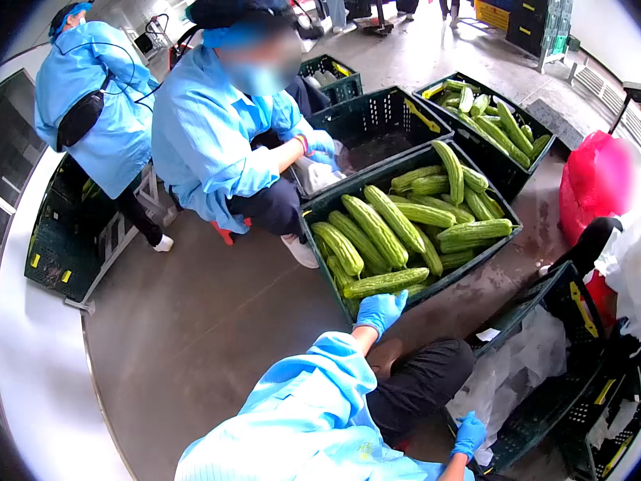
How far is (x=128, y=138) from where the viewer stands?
2.543 ft

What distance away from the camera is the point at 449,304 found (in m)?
0.79

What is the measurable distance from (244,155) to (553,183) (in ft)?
4.65

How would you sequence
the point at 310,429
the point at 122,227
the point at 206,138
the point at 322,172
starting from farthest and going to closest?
the point at 122,227 > the point at 322,172 > the point at 206,138 > the point at 310,429

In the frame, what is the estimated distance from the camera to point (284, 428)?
0.18 meters

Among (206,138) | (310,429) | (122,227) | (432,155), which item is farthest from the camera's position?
(122,227)

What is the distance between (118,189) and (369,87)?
1.60 meters

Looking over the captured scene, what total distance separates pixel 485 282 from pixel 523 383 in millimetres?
446

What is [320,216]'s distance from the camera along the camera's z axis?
0.78m

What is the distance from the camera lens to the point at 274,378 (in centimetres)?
37.2

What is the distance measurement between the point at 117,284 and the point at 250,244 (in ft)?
3.85

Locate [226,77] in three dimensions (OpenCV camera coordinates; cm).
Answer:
(-22.4, -38.1, 45.9)

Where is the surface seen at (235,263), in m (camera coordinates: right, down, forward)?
(-0.394, 0.107, 1.095)

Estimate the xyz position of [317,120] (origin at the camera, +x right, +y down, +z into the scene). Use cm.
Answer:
(-1.9, -51.2, 97.2)

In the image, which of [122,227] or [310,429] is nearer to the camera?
[310,429]

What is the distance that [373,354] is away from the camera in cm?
74.5

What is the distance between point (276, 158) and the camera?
58.1 cm

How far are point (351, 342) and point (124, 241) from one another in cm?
161.8

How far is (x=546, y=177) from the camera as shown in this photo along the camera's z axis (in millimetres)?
851

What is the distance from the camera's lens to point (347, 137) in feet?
3.50

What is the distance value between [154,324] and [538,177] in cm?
220.9

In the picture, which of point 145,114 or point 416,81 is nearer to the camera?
point 145,114
